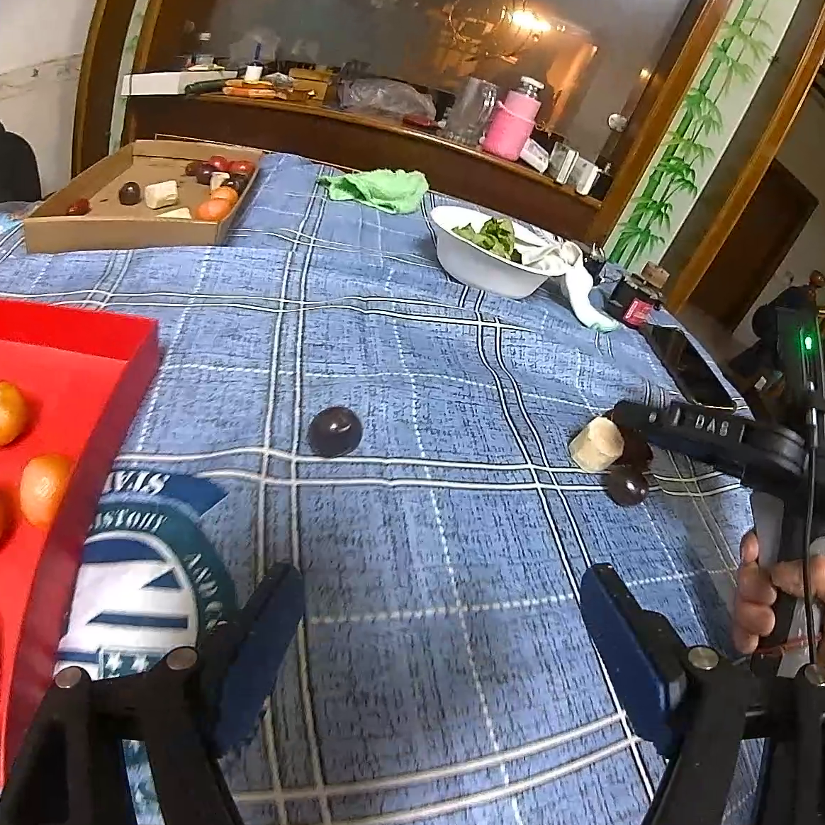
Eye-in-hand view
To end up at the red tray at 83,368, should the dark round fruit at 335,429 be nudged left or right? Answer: Left
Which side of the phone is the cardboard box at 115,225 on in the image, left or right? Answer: Left
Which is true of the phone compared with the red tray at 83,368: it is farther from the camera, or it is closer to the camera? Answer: Farther
